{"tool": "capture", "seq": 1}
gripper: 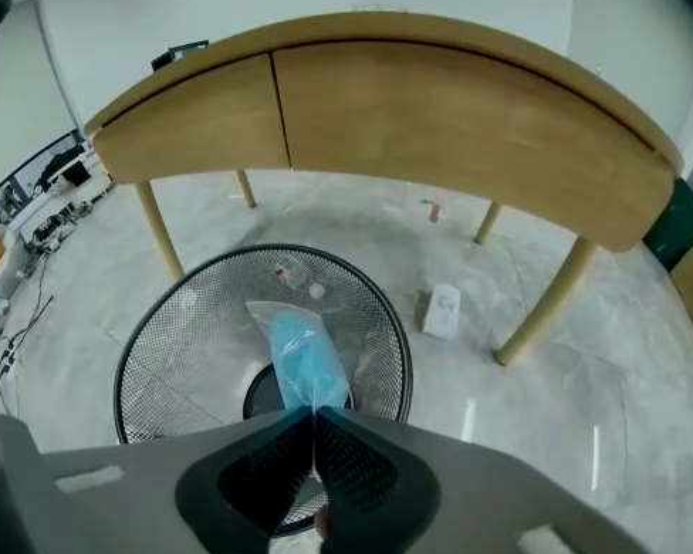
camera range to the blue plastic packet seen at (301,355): 12 centimeters
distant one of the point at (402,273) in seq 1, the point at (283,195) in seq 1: The point at (283,195) in seq 1
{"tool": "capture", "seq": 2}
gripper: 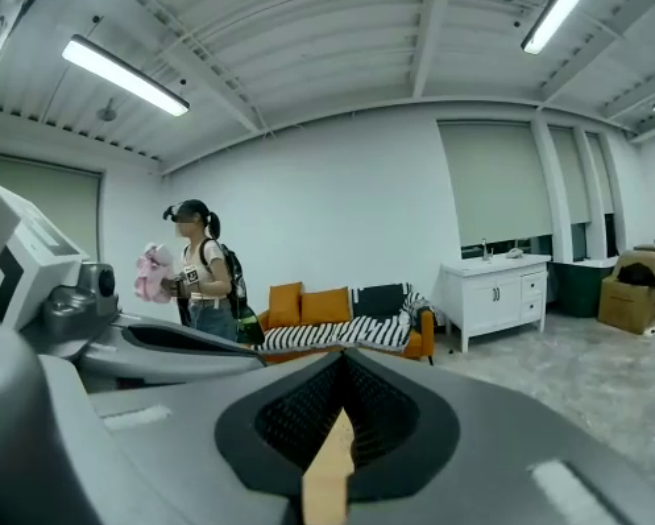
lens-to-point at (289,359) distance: 171 centimeters
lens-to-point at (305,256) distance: 231 centimeters
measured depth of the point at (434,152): 189 centimeters
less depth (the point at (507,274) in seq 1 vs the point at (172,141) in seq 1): The point at (172,141) in seq 1
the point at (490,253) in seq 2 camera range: 186 centimeters
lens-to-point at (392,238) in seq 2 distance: 207 centimeters
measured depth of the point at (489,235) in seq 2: 195 centimeters
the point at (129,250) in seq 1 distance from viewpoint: 64 centimeters
